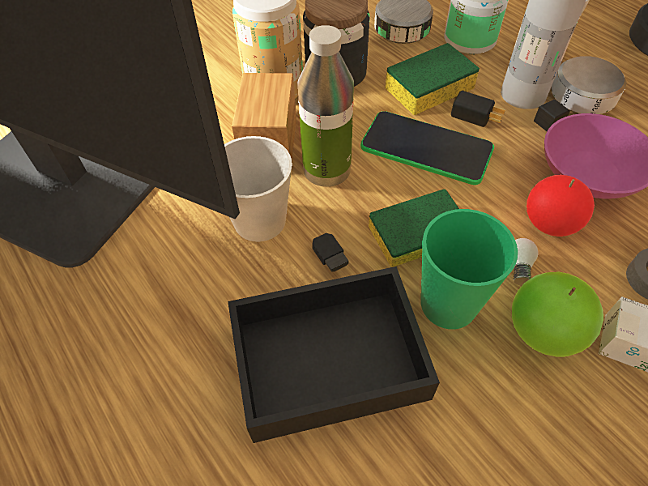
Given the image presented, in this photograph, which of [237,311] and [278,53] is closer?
[237,311]

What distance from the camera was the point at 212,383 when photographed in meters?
0.500

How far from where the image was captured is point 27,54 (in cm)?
44.1

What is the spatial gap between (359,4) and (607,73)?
0.334 meters

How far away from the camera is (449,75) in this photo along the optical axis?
2.296 feet

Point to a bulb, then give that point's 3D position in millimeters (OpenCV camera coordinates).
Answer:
(524,260), at (203, 18, 545)

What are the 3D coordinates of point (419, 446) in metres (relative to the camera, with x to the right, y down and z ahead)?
(0.082, 0.176, 0.465)

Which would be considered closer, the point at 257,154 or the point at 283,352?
the point at 283,352

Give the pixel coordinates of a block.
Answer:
[266,108]

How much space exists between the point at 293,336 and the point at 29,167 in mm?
394

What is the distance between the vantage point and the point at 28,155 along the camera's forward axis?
0.622 m

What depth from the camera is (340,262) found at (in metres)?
0.564

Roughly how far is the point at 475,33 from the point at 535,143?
0.189 meters

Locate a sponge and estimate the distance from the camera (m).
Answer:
(407, 225), 0.572 m

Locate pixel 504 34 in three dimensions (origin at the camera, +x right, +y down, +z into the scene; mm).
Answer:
(270, -313, 807)

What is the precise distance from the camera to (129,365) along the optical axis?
511mm

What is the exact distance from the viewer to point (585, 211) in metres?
0.548

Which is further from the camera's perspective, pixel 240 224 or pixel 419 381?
pixel 240 224

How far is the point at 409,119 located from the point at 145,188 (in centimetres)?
33.8

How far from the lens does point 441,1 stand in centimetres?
86.1

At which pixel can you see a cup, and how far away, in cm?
(256, 176), 59.6 cm
